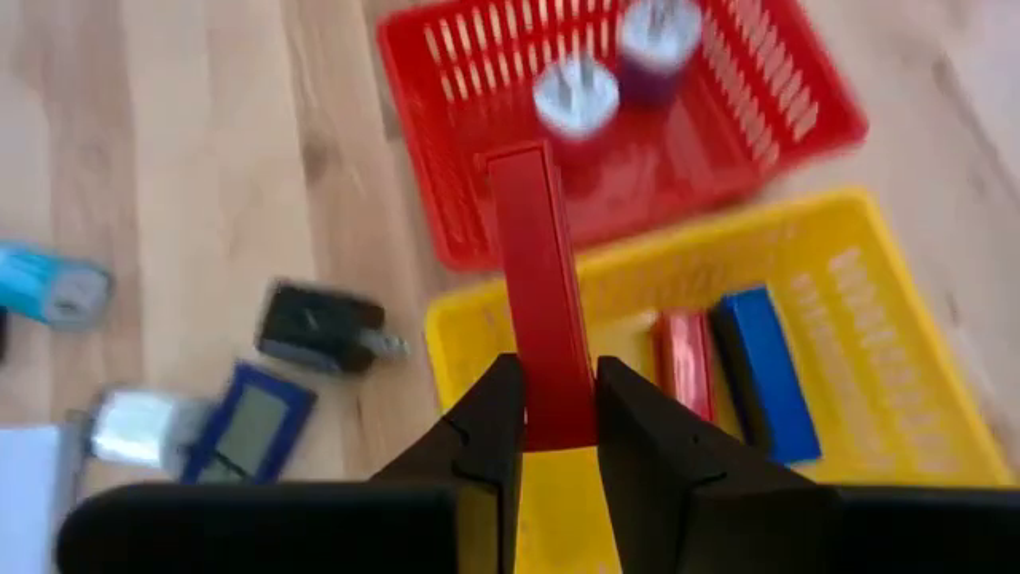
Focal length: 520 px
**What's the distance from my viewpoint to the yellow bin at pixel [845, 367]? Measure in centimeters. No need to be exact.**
19 centimeters

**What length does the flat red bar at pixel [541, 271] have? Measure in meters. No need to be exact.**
0.06 meters

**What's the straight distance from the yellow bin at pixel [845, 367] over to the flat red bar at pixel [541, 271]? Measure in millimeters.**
152 millimeters

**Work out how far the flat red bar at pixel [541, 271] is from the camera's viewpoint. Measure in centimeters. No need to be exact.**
10 centimeters

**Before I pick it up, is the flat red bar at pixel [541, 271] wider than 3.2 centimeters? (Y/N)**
N

